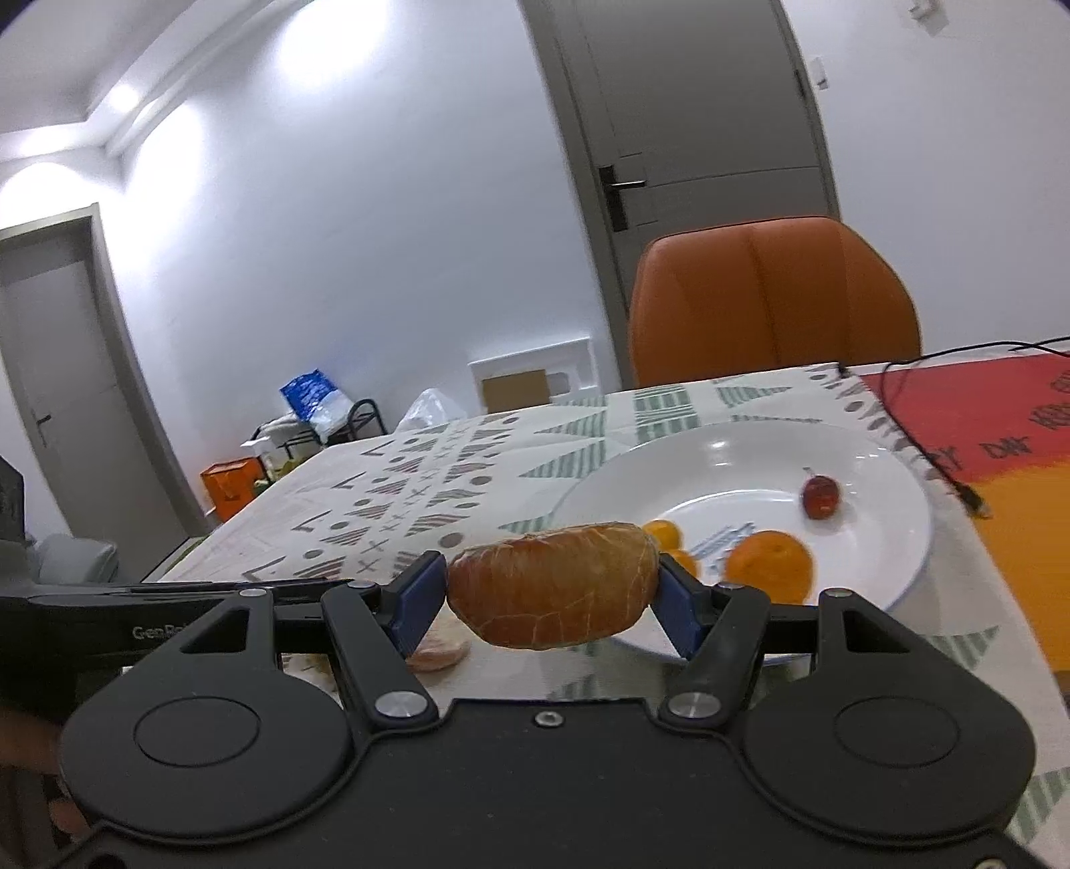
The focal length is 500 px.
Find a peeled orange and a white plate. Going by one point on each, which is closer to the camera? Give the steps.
Peeled orange: pixel (554, 585), depth ≈ 11.3 cm
White plate: pixel (897, 535), depth ≈ 19.9 cm
Comparison: 11.3 < 19.9
Answer: peeled orange
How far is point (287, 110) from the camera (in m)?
1.52
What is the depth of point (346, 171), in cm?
160.9
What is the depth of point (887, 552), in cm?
19.8
